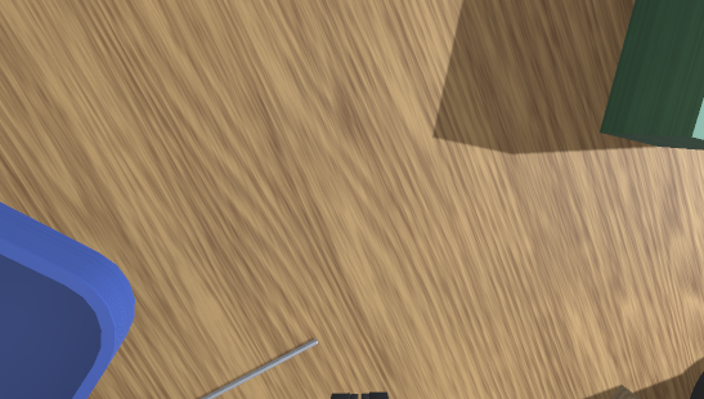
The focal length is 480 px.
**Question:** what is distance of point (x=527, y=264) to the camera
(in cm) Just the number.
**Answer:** 26.7

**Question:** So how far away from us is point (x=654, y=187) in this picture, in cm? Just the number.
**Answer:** 27.4

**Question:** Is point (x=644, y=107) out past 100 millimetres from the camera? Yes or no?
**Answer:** Yes

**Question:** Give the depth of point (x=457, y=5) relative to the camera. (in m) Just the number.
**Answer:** 0.237

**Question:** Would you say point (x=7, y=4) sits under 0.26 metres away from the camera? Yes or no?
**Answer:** Yes

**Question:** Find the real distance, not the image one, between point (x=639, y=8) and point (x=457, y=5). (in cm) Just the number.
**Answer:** 9.9

